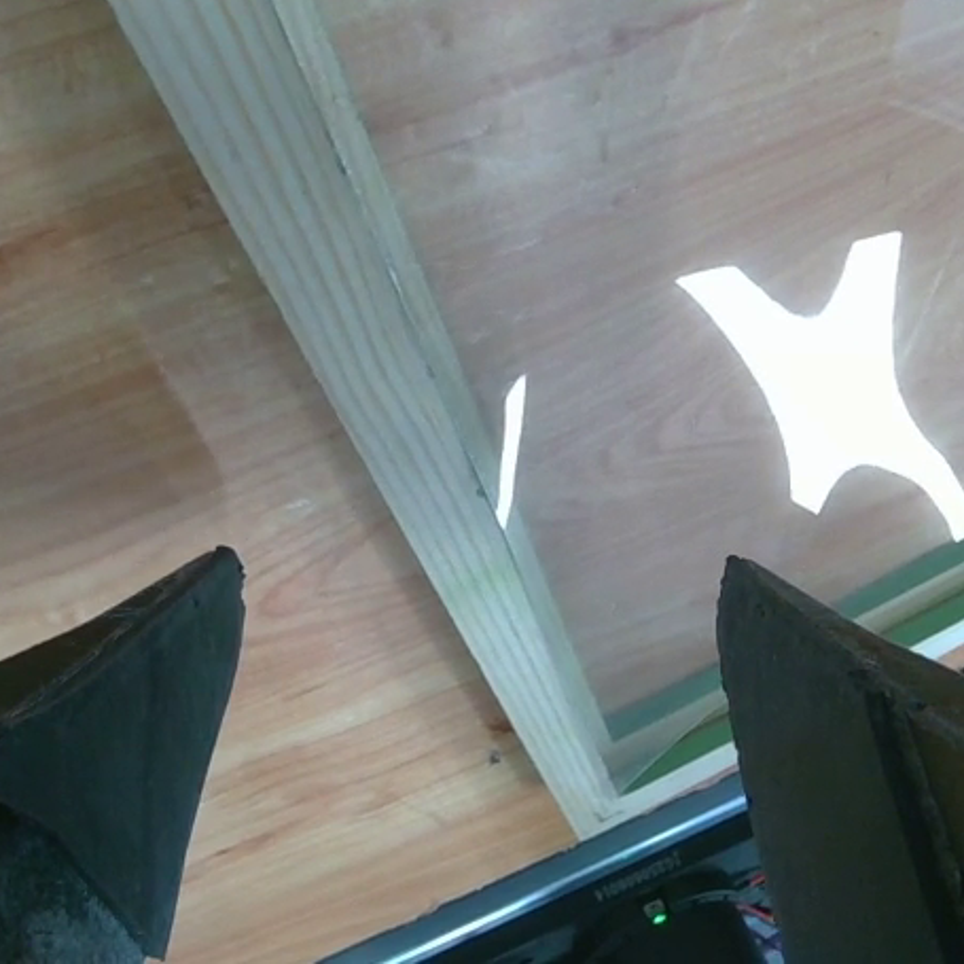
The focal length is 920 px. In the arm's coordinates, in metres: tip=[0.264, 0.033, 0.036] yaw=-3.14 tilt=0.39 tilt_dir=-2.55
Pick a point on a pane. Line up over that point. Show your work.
Pane: at (882, 221)
Spot straight below the gripper: (433, 479)
Offset right in the image ≈ 0.090 m
Offset up in the image ≈ 0.036 m
Image right, in the arm's axes = (cos(yaw), sin(yaw)) = (cos(-3.14), sin(-3.14)) = (-1.000, -0.002)
Image up, in the arm's axes = (-sin(yaw), cos(yaw)) = (0.002, -1.000)
Move = offset right * image right + offset up * image up = 0.090 * (-1.000, -0.002) + 0.036 * (0.002, -1.000) = (-0.090, -0.036) m
Goal = tip + move = (0.264, 0.033) + (-0.090, -0.036) = (0.174, -0.003) m
Length of the move = sqrt((-0.090)^2 + (-0.036)^2) = 0.097 m
Lined up to begin with (within 0.02 m)? 0.097 >= 0.02, so no
